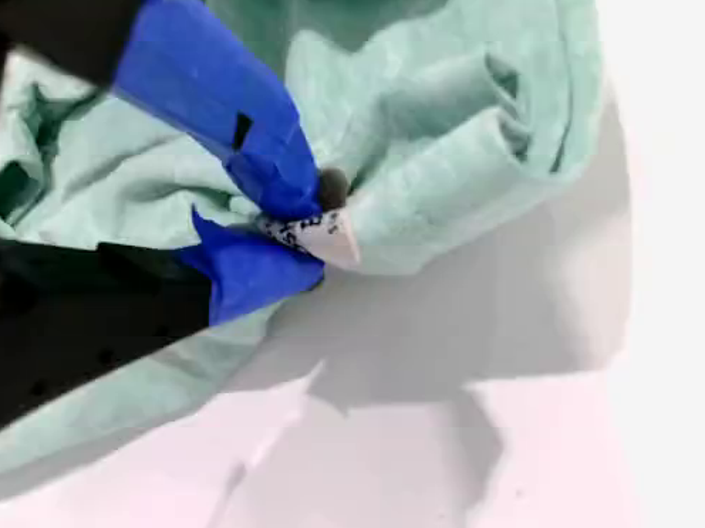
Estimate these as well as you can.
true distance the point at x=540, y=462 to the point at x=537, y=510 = 1.0 cm
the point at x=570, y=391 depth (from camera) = 13.2 cm
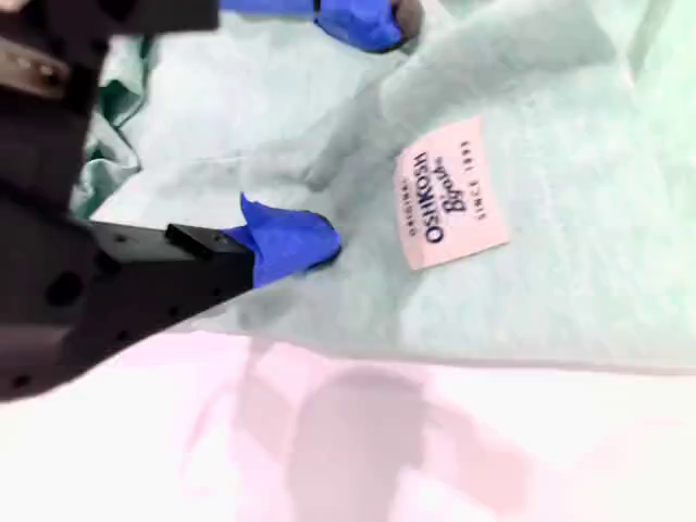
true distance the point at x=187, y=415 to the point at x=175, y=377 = 1.6 cm
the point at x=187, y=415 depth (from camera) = 16.2 cm
